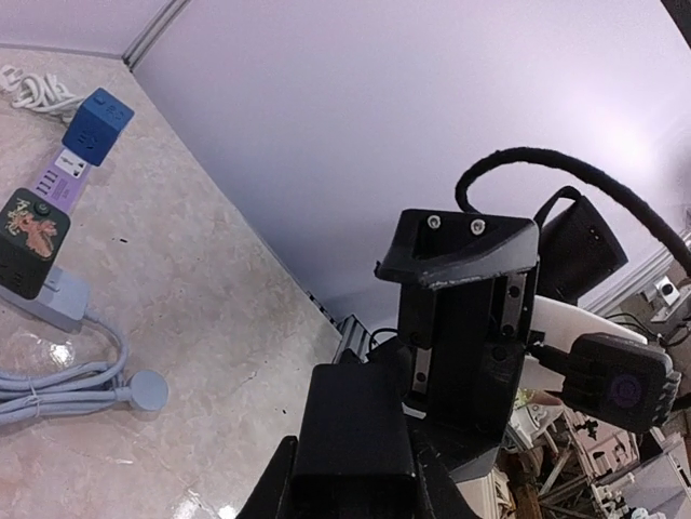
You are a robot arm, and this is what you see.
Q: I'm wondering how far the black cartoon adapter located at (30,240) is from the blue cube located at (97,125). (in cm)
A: Straight line: 19.6 cm.
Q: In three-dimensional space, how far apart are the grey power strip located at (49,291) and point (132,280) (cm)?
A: They're about 12.2 cm apart.
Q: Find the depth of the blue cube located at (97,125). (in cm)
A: The camera is 34.0 cm from the blue cube located at (97,125).
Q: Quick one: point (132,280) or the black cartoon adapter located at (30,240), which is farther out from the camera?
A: My answer is point (132,280).
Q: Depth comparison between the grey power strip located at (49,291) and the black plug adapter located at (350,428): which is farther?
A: The grey power strip is more distant.
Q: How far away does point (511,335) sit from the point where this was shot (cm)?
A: 17.0 cm from the camera.
